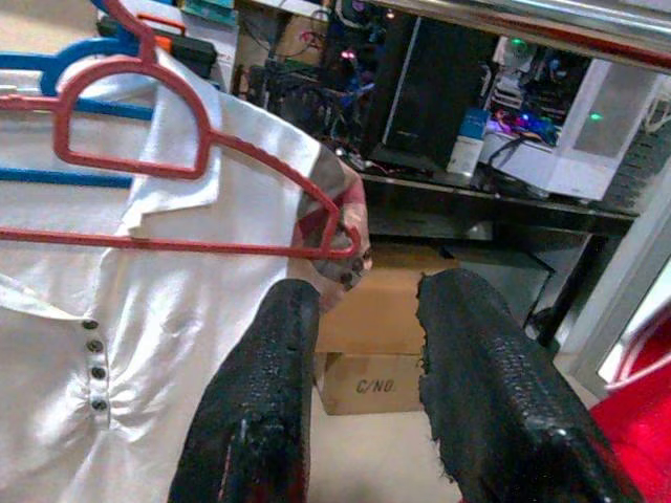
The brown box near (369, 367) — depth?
45.0 inches.
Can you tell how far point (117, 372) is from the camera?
12.3 inches.
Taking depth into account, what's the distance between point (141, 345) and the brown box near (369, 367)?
35.5 inches.
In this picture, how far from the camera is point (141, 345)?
12.2 inches.
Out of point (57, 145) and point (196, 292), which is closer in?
Point (57, 145).
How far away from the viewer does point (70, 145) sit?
9.7 inches.
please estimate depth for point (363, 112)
34.7 inches.
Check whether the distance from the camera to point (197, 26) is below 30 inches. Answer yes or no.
No.
